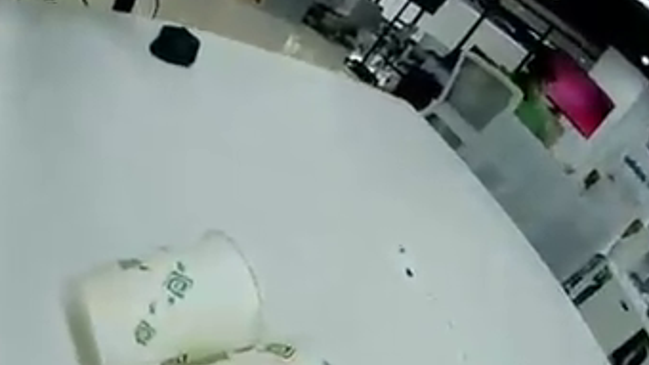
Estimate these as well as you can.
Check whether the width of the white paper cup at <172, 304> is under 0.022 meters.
no

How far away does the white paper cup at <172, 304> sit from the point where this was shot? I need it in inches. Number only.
6.9

